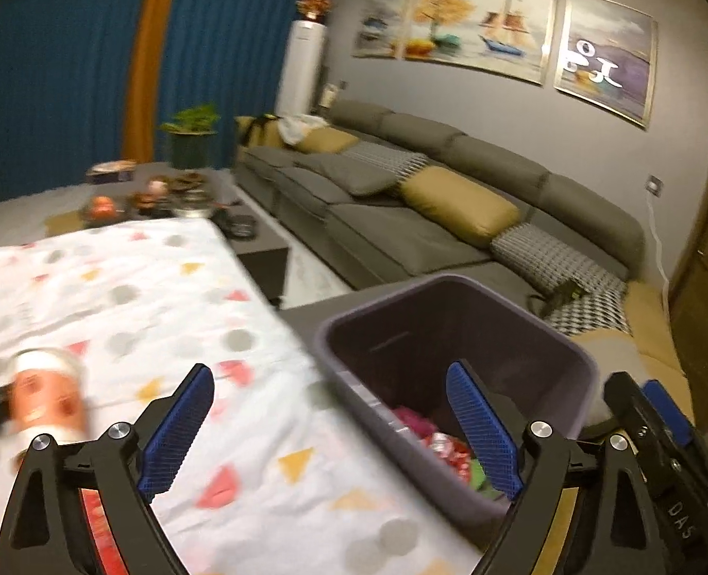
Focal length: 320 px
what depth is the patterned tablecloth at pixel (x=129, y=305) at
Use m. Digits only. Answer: 0.28
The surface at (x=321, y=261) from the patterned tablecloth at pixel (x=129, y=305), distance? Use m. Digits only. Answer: 1.46
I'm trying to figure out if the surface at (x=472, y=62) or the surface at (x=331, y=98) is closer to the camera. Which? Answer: surface at (x=472, y=62)
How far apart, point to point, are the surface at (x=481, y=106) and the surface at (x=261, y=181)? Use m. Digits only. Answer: 1.63
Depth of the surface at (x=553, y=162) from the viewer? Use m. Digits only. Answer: 1.46
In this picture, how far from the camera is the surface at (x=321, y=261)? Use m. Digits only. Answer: 1.72
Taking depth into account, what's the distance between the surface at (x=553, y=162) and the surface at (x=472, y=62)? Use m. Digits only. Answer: 0.90
